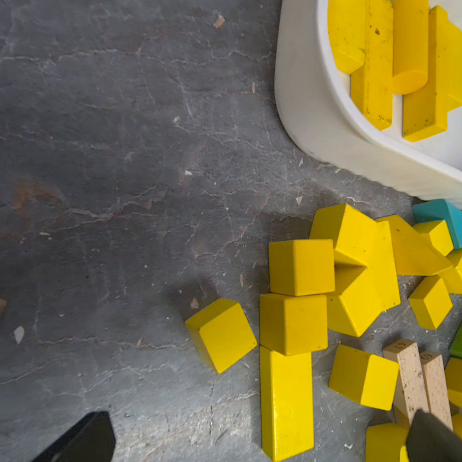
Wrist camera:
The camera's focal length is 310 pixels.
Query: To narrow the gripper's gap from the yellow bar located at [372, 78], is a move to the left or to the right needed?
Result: right
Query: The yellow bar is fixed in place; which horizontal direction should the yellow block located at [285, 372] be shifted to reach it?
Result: right
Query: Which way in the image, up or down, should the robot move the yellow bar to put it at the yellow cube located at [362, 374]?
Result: down
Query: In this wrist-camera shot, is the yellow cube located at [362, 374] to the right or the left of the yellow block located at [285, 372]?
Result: right
